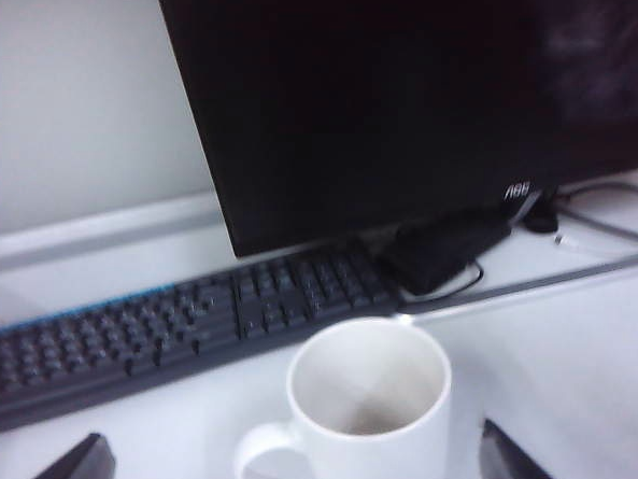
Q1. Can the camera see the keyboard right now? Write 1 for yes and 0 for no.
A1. 1

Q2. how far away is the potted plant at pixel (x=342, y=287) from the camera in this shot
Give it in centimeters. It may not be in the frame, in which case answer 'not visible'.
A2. not visible

